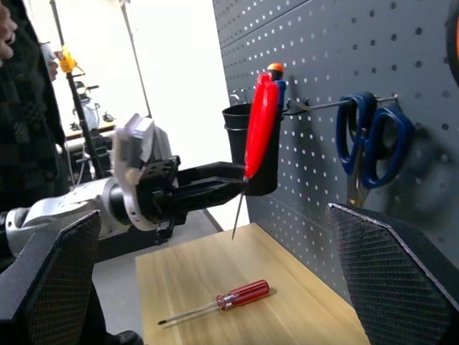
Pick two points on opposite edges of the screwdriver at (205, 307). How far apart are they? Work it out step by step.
Physical size ≈ 18.6 cm
Edge pixels: (158, 324), (269, 286)
Size in pixels = √((269 - 158)² + (324 - 286)²) = 117 px
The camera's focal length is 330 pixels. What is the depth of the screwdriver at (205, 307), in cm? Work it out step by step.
Distance from the camera = focal length · physical size / size in pixels = 330 · 18.6 / 117 = 52.5 cm
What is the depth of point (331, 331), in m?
0.432
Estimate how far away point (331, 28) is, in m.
0.343
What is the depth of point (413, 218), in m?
0.300
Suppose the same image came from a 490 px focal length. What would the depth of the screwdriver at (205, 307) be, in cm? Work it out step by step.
Distance from the camera = focal length · physical size / size in pixels = 490 · 18.6 / 117 = 77.9 cm
